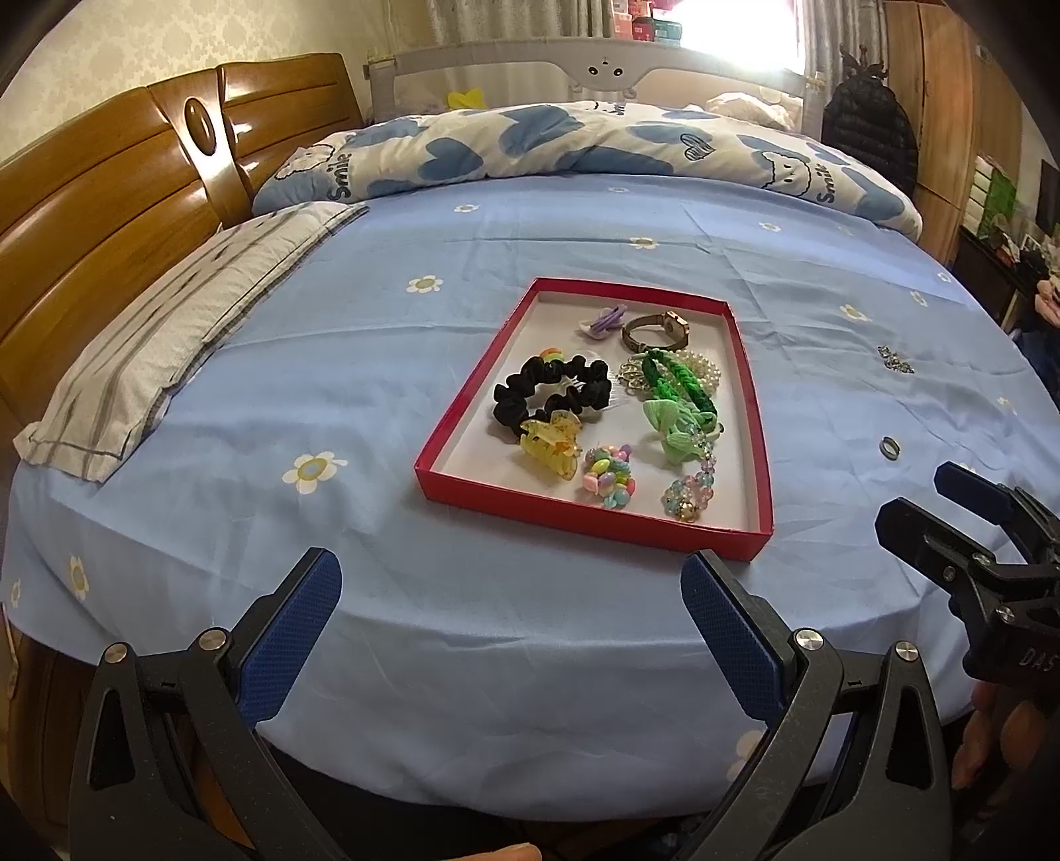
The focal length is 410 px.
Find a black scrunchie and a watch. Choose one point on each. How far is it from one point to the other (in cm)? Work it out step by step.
Black scrunchie: pixel (535, 371), depth ~ 29.8 cm
Watch: pixel (675, 327), depth ~ 35.6 cm
Gap in the image plane ~ 14.9 cm
Depth gap = 35.6 - 29.8 = 5.8 cm
Straight-line distance = sqrt(gap in the image plane**2 + depth gap**2) = sqrt(14.9**2 + 5.8**2) = 16.0 cm
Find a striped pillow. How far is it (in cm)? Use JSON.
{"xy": [174, 306], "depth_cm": 42.9}
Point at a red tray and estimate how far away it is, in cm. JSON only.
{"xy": [469, 464], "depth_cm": 27.3}
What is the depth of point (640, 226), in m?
0.58
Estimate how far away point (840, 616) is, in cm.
16.0
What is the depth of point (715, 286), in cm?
43.7
